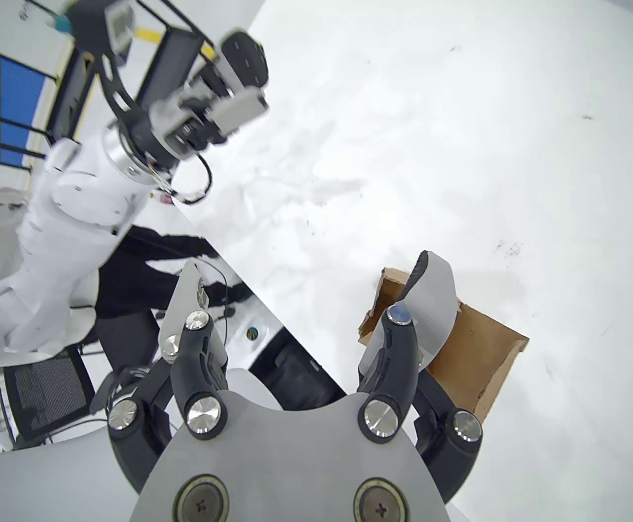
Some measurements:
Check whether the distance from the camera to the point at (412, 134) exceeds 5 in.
yes

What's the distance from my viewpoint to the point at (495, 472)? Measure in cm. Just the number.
25.1

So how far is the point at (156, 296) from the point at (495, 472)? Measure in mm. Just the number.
847

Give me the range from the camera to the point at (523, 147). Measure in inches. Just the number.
9.8

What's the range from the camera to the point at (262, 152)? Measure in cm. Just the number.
42.8

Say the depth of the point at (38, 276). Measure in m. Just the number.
0.294

